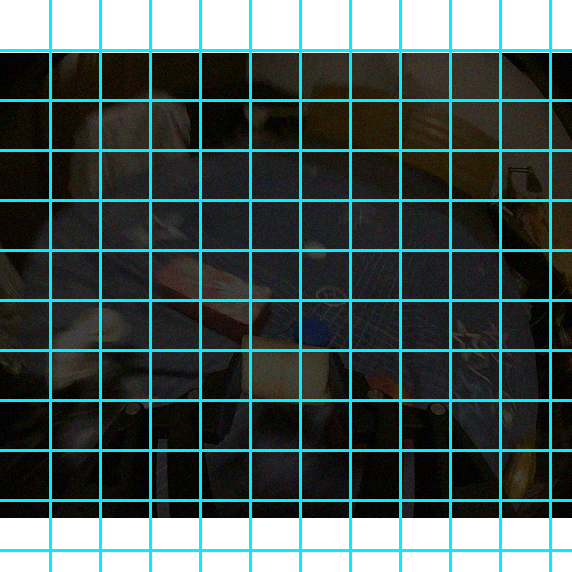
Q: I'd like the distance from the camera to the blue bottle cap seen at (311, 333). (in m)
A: approximately 0.226 m
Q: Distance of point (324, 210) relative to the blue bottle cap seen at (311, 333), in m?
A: approximately 0.333 m
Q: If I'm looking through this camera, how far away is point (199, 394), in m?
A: approximately 0.074 m
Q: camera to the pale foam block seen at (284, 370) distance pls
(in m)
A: approximately 0.107 m
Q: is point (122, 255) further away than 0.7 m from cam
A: no
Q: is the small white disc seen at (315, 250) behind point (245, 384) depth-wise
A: yes
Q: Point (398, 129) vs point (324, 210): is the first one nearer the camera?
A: no
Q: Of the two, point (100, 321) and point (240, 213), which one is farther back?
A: point (240, 213)
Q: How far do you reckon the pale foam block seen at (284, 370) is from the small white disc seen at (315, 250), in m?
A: approximately 0.267 m
